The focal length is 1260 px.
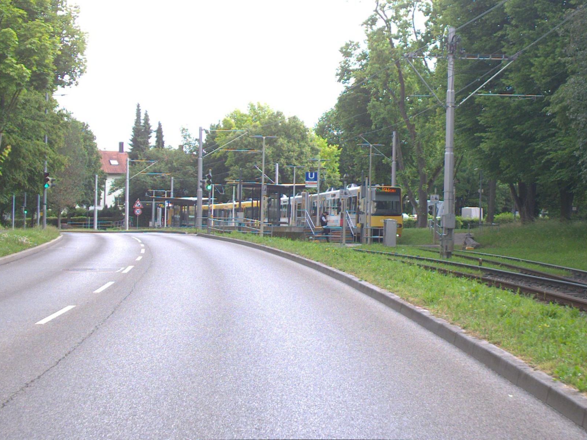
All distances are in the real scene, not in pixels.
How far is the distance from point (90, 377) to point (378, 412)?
2.95 metres

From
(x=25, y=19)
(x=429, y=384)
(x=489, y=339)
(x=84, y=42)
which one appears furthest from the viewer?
(x=84, y=42)

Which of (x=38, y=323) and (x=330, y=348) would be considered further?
(x=38, y=323)

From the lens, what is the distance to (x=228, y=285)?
910 inches

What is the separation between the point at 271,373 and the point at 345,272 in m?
14.3

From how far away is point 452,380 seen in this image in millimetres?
10755

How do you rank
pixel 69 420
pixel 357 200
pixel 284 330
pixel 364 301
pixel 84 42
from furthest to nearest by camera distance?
pixel 357 200 → pixel 84 42 → pixel 364 301 → pixel 284 330 → pixel 69 420

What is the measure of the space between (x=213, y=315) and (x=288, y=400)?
736 cm

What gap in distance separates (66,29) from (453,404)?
3027cm

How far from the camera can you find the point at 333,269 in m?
27.3

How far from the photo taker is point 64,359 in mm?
12302

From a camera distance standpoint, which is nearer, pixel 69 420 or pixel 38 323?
pixel 69 420

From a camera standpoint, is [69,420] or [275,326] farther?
[275,326]

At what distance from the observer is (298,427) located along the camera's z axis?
841 cm

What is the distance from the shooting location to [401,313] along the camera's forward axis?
676 inches

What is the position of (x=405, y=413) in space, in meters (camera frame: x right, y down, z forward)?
(0.81, 1.39, 9.08)

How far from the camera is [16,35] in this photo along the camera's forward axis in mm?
34135

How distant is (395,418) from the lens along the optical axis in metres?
8.74

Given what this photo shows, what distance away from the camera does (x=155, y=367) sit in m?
11.6

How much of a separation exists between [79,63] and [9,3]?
348 centimetres

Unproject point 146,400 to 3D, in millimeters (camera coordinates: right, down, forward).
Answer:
(-1127, 1384, 9681)

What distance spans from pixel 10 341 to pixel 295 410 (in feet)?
18.2

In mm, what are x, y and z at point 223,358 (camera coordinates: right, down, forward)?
(-672, 1337, 12179)
